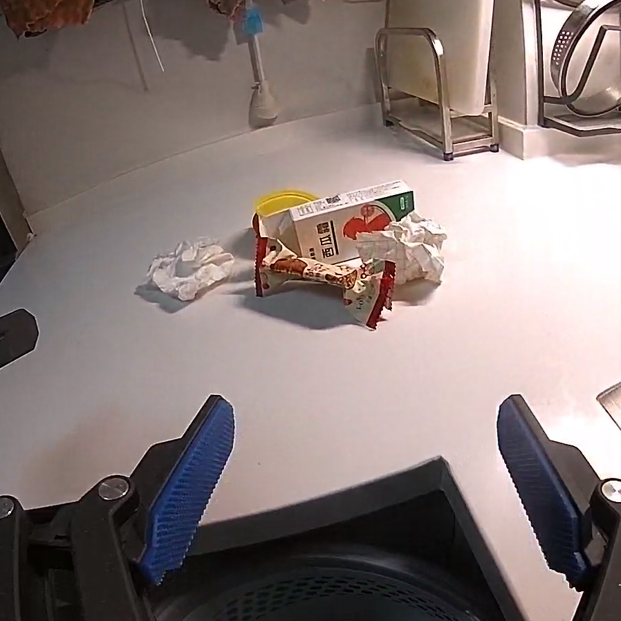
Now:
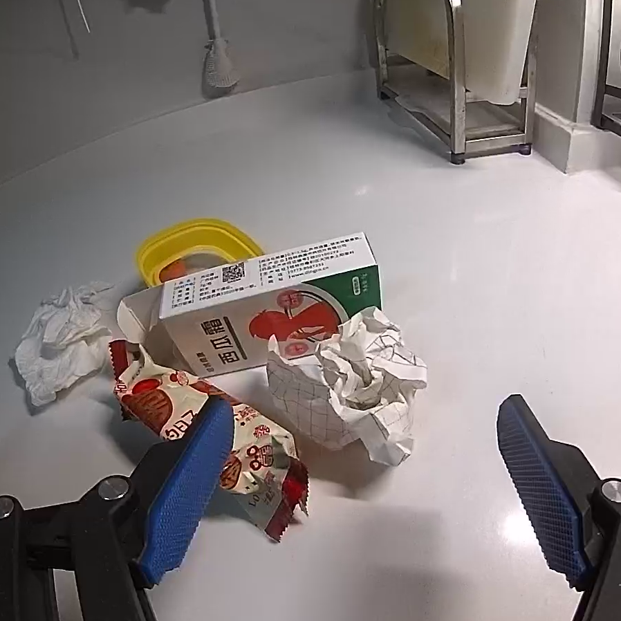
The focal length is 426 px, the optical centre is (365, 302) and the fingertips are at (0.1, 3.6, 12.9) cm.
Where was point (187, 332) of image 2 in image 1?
[307, 231]
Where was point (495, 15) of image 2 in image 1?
[465, 57]
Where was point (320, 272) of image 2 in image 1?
[383, 195]
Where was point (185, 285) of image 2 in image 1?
[304, 207]
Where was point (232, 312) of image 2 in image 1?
[335, 217]
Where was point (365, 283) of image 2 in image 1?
[407, 201]
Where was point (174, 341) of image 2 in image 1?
[298, 238]
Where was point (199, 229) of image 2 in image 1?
[290, 195]
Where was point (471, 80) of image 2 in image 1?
[453, 101]
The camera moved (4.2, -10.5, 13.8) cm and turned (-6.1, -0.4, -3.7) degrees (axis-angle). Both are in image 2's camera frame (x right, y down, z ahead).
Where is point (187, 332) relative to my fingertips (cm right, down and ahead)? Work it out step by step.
Match in image 1: (307, 231)
Lens distortion: small
Corrected for the turn = (307, 231) rotated by (6.1, 0.4, 3.7) degrees = (315, 180)
Parallax in y = 180 − 332 = -152 px
Pixels from centre = 180 − 302 = -122 px
Depth = (focal length × move down − pixels from centre × move ahead) ÷ parallax = (426 × (-10.5) − (-122) × 13.8) ÷ (-152) = (-4473 − (-1683.6)) ÷ (-152) = -2789.4 ÷ (-152) = 18.4 cm
Right of the camera ≈ -8.2 cm
Down from the camera ≈ 1.4 cm
Offset = (right, down, depth) − fingertips = (-8.2, 1.4, 18.4) − (0.1, 3.6, 12.9) = (-8.3, -2.2, 5.5) cm
Between the fingers? no
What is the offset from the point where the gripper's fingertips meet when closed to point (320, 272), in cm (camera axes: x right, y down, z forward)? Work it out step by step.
Match in image 1: (383, 195)
Lens distortion: small
Corrected for the turn = (383, 195) rotated by (6.1, 0.4, 3.7) degrees = (395, 147)
Parallax in y = 147 − 272 = -125 px
Pixels from centre = 147 − 302 = -155 px
Depth = (focal length × move down − pixels from centre × move ahead) ÷ parallax = (426 × (-10.5) − (-155) × 13.8) ÷ (-125) = (-4473 − (-2139)) ÷ (-125) = -2334 ÷ (-125) = 18.7 cm
Right of the camera = (x − centre x) × depth ÷ focal length = (320 − 365) × 18.7 ÷ 426 = -2.0 cm
Down from the camera = (y − centre y) × depth ÷ focal length = (272 − 302) × 18.7 ÷ 426 = -1.3 cm
Offset = (right, down, depth) − fingertips = (-2.0, -1.3, 18.7) − (0.1, 3.6, 12.9) = (-2.1, -4.9, 5.8) cm
Between the fingers? no
